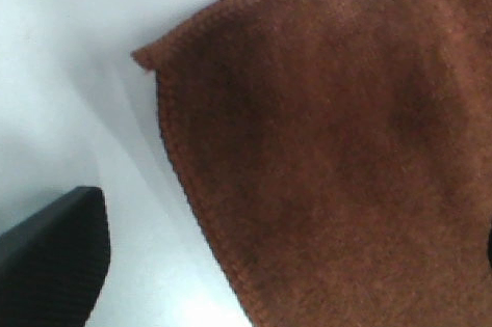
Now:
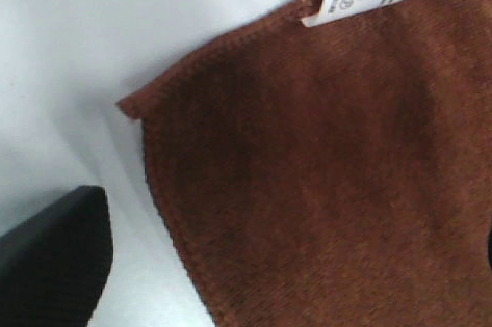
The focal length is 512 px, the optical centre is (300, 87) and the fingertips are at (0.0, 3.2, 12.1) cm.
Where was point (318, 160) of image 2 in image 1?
[329, 122]
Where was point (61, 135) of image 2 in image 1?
[76, 86]
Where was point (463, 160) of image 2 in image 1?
[475, 127]
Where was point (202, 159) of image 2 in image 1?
[214, 116]
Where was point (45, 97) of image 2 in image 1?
[59, 47]
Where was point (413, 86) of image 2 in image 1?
[424, 50]
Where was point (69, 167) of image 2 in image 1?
[84, 120]
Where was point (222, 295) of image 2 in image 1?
[235, 253]
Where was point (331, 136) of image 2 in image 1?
[342, 98]
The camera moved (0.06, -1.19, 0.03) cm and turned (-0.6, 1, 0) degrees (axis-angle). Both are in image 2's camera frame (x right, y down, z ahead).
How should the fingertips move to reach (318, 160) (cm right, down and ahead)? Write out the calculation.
Match in image 1: (329, 122)
Lens distortion: small
With the camera's turn undone = (329, 122) rotated by (0.6, -1, 0) degrees = (320, 117)
Shift in y = 117 - 160 = -43 px
Pixels from centre = 117 - 87 = 30 px
Depth = (focal length × move down - pixels from centre × move ahead) / shift = (512 × (-1.19) - 30 × 0.03) / (-43) = (-609.28 - 0.9) / (-43) = -610.18 / (-43) = 14.2 cm
Right of the camera = (x - centre x) × depth / focal length = (318 - 300) × 14.2 / 512 = 0.5 cm
Down from the camera = (y - centre y) × depth / focal length = (160 - 87) × 14.2 / 512 = 2.0 cm
Offset = (right, down, depth) - fingertips = (0.5, 2.0, 14.2) - (0.0, 3.2, 12.1) = (0.5, -1.2, 2.1) cm
Between the fingers? no
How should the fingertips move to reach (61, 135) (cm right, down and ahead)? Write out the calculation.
Match in image 1: (76, 86)
Lens distortion: small
With the camera's turn undone = (76, 86) rotated by (0.6, -1, 0) degrees = (65, 81)
Shift in y = 81 - 135 = -54 px
Pixels from centre = 81 - 87 = -6 px
Depth = (focal length × move down - pixels from centre × move ahead) / shift = (512 × (-1.19) - (-6) × 0.03) / (-54) = (-609.28 - (-0.18)) / (-54) = -609.1 / (-54) = 11.3 cm
Right of the camera = (x - centre x) × depth / focal length = (61 - 300) × 11.3 / 512 = -5.3 cm
Down from the camera = (y - centre y) × depth / focal length = (135 - 87) × 11.3 / 512 = 1.1 cm
Offset = (right, down, depth) - fingertips = (-5.3, 1.1, 11.3) - (0.0, 3.2, 12.1) = (-5.3, -2.1, -0.8) cm
Between the fingers? no
